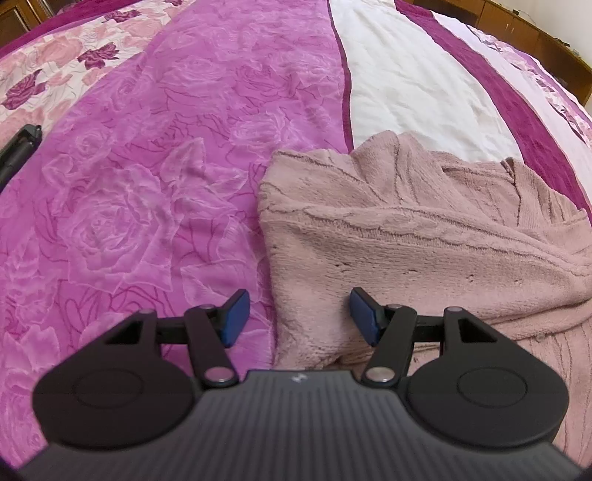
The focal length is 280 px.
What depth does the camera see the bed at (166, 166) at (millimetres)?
220mm.
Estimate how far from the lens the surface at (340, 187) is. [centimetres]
20.0cm.
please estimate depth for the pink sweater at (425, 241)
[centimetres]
15.9cm.
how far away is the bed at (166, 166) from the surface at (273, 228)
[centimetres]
12.5cm.
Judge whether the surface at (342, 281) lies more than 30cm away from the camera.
No.
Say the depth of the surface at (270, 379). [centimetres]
5.9cm.
